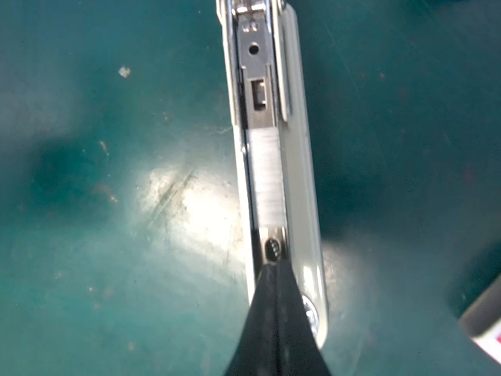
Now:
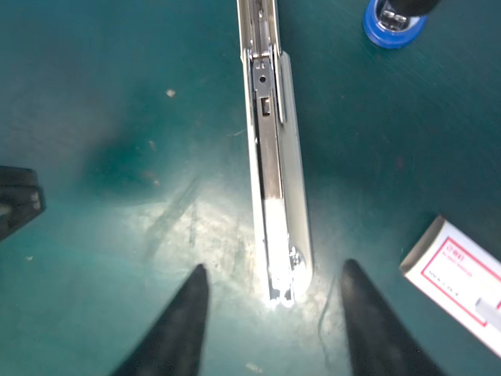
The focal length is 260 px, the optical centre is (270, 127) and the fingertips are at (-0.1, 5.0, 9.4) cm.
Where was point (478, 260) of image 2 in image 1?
out of view
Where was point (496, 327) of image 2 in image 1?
out of view
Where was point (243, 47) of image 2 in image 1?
out of view
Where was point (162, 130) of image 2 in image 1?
[116, 126]
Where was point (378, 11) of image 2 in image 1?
out of view
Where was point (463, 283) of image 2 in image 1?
out of view
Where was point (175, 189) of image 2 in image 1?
[140, 208]
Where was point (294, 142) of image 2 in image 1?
[303, 146]
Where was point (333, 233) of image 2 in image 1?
[363, 274]
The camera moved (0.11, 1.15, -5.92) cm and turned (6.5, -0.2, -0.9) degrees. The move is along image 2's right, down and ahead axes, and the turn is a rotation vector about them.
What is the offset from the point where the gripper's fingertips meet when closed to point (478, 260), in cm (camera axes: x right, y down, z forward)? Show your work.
Match in image 1: out of view, so can't triangulate
Estimated depth ≈ 14.9 cm
Right of the camera ≈ 11.9 cm
Down from the camera ≈ 7.2 cm
From the fingertips = (right, down, depth) - fingertips = (11.9, 7.2, 14.9) - (-0.1, 5.0, 9.4) = (12.0, 2.2, 5.5) cm
Between the fingers? no
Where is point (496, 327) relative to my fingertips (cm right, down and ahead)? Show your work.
Match in image 1: out of view, so can't triangulate
Estimated depth ≈ 14.7 cm
Right of the camera ≈ 12.7 cm
Down from the camera ≈ 10.6 cm
From the fingertips = (right, down, depth) - fingertips = (12.7, 10.6, 14.7) - (-0.1, 5.0, 9.4) = (12.8, 5.6, 5.3) cm
Between the fingers? no
